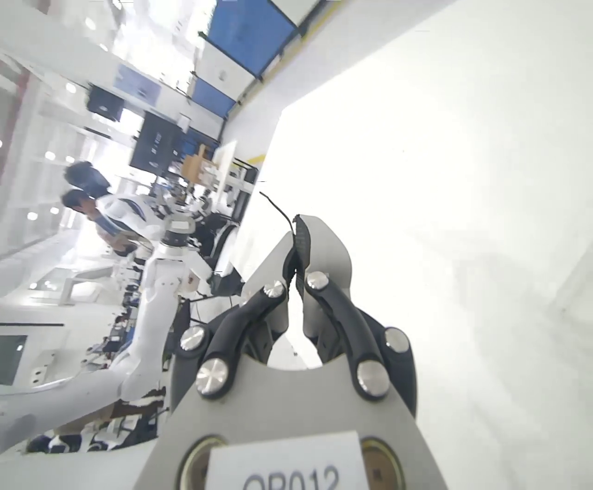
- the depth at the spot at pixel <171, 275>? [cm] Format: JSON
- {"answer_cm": 55.1}
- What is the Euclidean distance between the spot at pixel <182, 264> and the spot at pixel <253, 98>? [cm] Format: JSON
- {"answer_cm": 435.5}
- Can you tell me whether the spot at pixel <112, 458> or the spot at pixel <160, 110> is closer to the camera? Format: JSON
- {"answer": "spot at pixel <112, 458>"}
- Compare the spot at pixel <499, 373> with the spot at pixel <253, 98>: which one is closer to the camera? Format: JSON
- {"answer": "spot at pixel <499, 373>"}
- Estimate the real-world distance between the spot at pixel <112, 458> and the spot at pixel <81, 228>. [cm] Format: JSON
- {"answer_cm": 552.2}
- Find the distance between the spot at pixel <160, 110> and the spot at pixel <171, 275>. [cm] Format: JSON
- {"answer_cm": 499.4}
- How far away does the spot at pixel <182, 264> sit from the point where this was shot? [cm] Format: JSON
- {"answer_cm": 56.5}
